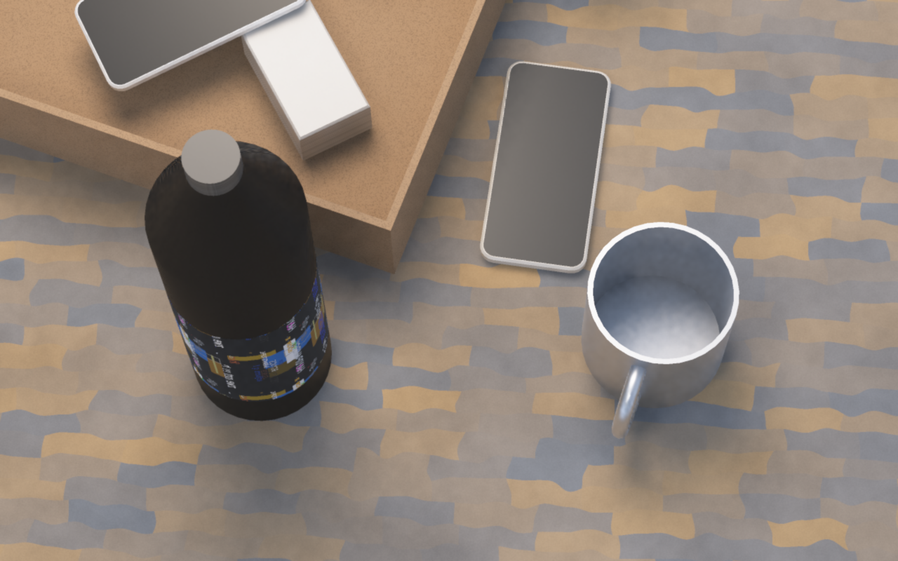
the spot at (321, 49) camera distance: 1.50 m
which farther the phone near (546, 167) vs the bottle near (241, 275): the phone
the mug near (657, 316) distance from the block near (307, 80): 0.27 m
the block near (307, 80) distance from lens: 1.49 m
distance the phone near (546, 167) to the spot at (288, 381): 0.23 m
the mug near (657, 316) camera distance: 1.47 m
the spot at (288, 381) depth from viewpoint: 1.40 m
